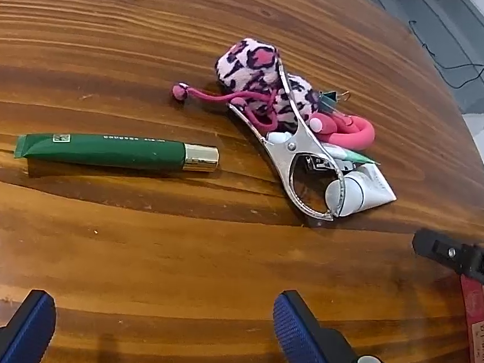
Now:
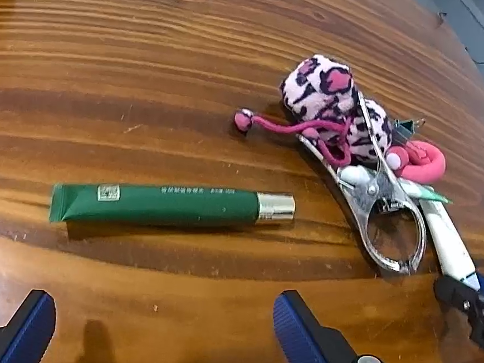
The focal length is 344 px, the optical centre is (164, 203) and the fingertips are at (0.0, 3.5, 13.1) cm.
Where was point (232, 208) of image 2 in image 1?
[162, 154]
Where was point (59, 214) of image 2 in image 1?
[21, 153]
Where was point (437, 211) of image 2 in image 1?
[367, 173]
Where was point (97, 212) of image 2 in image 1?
[51, 152]
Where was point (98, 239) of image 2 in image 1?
[52, 177]
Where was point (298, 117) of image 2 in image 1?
[229, 89]
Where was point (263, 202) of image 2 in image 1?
[189, 150]
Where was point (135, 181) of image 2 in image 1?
[84, 132]
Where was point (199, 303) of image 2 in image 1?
[133, 230]
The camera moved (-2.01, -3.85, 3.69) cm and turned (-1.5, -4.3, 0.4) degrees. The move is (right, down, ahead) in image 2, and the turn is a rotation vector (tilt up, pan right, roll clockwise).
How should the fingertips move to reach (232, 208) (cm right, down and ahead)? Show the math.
Same point in image 1: (162, 154)
Lens distortion: small
With the camera's turn undone = (162, 154) rotated by (1.5, 4.3, -0.4) degrees = (188, 145)
Shift in y = 145 − 208 = -63 px
Pixels from centre = 145 − 203 = -58 px
Depth = (focal length × move down − pixels from centre × move ahead) ÷ shift = (344 × (-3.85) − (-58) × 3.69) ÷ (-63) = (-1324.4 − (-214.02)) ÷ (-63) = -1110.38 ÷ (-63) = 17.6 cm
Right of the camera = (x − centre x) × depth ÷ focal length = (232 − 164) × 17.6 ÷ 344 = 3.5 cm
Down from the camera = (y − centre y) × depth ÷ focal length = (208 − 203) × 17.6 ÷ 344 = 0.3 cm
From the fingertips = (right, down, depth) − fingertips = (3.5, 0.3, 17.6) − (0.0, 3.5, 13.1) = (3.5, -3.2, 4.5) cm
Between the fingers? no
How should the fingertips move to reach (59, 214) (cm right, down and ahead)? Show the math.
Same point in image 1: (21, 153)
Lens distortion: large, but it has little effect on this depth
With the camera's turn undone = (21, 153) rotated by (1.5, 4.3, -0.4) degrees = (50, 146)
Shift in y = 146 − 214 = -68 px
Pixels from centre = 146 − 203 = -57 px
Depth = (focal length × move down − pixels from centre × move ahead) ÷ shift = (344 × (-3.85) − (-57) × 3.69) ÷ (-68) = (-1324.4 − (-210.33)) ÷ (-68) = -1114.07 ÷ (-68) = 16.4 cm
Right of the camera = (x − centre x) × depth ÷ focal length = (59 − 164) × 16.4 ÷ 344 = -5.0 cm
Down from the camera = (y − centre y) × depth ÷ focal length = (214 − 203) × 16.4 ÷ 344 = 0.5 cm
From the fingertips = (right, down, depth) − fingertips = (-5.0, 0.5, 16.4) − (0.0, 3.5, 13.1) = (-5.0, -3.0, 3.3) cm
Between the fingers? no
